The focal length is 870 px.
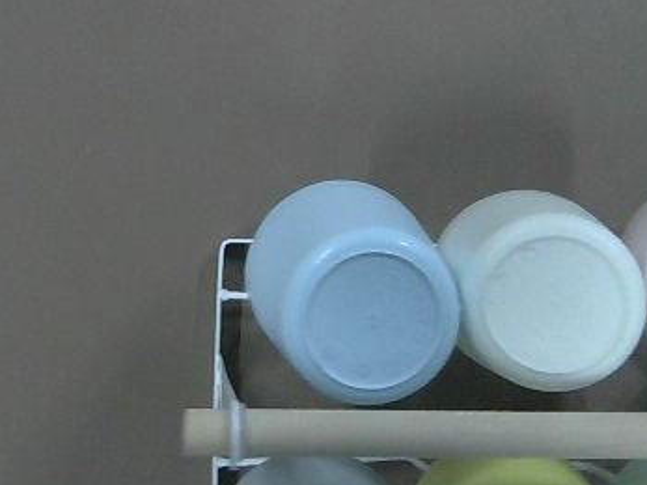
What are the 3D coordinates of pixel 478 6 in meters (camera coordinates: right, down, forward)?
(0.081, -0.124, 0.455)

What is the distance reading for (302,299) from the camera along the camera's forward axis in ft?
0.896

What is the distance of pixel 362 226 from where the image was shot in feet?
0.904

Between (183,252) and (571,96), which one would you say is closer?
(183,252)

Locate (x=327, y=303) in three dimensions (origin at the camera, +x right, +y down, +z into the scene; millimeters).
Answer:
(1, 19, 274)

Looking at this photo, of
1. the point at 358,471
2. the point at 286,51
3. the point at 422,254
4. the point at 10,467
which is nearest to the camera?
the point at 422,254

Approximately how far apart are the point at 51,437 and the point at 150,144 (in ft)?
0.490

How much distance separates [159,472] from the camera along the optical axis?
42.0 centimetres

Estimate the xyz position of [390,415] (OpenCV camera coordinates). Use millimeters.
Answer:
(20, 51, 264)

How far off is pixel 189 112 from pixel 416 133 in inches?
4.59

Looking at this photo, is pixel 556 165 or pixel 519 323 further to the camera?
pixel 556 165

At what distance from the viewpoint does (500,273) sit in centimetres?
28.8

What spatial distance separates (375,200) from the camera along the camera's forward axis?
297mm

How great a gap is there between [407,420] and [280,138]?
0.684ft

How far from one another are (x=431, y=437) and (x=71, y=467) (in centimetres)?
22.1

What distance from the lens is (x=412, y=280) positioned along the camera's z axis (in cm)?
27.6

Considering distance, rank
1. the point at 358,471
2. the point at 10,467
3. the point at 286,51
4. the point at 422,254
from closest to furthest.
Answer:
the point at 422,254 < the point at 358,471 < the point at 10,467 < the point at 286,51

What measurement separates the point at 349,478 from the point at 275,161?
17.8 cm

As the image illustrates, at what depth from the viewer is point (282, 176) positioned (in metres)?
0.436

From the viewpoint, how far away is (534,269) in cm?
28.6

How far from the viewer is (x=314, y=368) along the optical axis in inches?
10.88

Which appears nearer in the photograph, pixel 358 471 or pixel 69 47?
pixel 358 471

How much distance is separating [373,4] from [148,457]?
0.254 m
